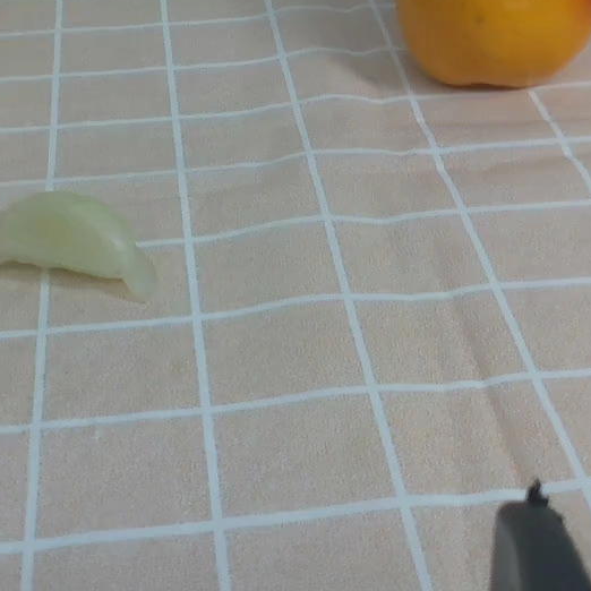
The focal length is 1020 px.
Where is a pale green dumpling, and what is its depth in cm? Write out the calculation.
Location: (59, 229)
Endpoints: (67, 270), (80, 195)
Apparent size = √((80 − 67)² + (270 − 195)²) = 76 px
Actual size ≈ 2.4 cm
Depth = focal length × actual size ÷ apparent size = 1020 × 2.4 ÷ 76 = 32.2 cm
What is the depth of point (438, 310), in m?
0.318
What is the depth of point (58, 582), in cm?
25.5
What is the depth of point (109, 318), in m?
0.322
